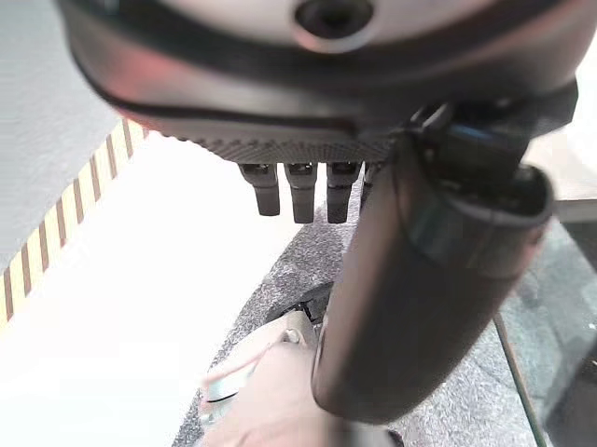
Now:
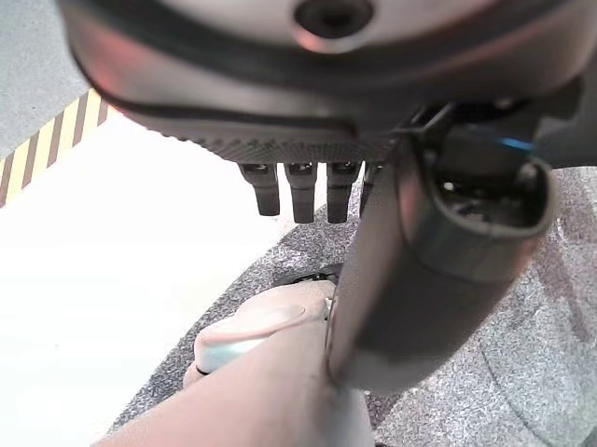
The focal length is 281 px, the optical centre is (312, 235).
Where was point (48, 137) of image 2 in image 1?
[38, 247]
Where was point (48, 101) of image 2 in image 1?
[30, 215]
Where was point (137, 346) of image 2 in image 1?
[162, 406]
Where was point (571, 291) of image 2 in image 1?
hidden
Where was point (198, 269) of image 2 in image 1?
[197, 326]
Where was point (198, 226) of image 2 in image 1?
[188, 290]
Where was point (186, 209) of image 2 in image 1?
[174, 278]
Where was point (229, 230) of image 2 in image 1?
[215, 286]
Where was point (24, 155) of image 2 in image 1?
[22, 268]
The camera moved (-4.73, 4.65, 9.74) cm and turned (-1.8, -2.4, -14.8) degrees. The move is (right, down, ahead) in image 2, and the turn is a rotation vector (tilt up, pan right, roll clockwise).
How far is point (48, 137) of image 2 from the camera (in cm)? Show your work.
Match in image 1: (38, 247)
Lens distortion: small
Without the rotation = (38, 247) rotated by (1.8, 2.4, 14.8) degrees = (66, 172)
Shift in y = 172 - 137 = 35 px
Pixels from centre = 172 - 235 = -63 px
Depth = (focal length * move down - pixels from centre * move ahead) / shift = (281 * 4.65 - (-63) * 9.74) / 35 = (1306.65 - (-613.62)) / 35 = 1920.27 / 35 = 54.9 cm
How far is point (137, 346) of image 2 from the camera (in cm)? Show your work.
Match in image 1: (162, 406)
Lens distortion: small
Without the rotation = (162, 406) rotated by (1.8, 2.4, 14.8) degrees = (143, 350)
Shift in x = 143 - 137 = 6 px, too small to triangulate
Estimated depth: about 47.3 cm
